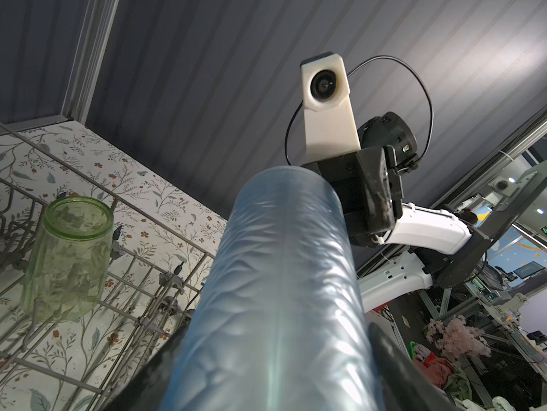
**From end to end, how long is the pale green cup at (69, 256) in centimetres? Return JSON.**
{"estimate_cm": 15.2}

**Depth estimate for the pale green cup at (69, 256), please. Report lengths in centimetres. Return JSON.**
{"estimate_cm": 24.2}

